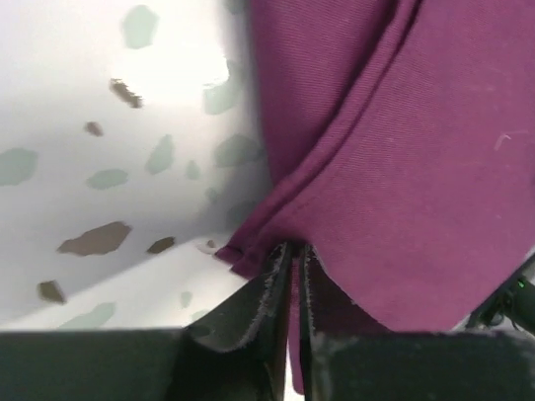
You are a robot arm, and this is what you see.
1. In this image, is the deep plum-purple cloth sheet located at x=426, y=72 less than 13 centimetres from the tips of the fingers? Yes or no?
Yes.
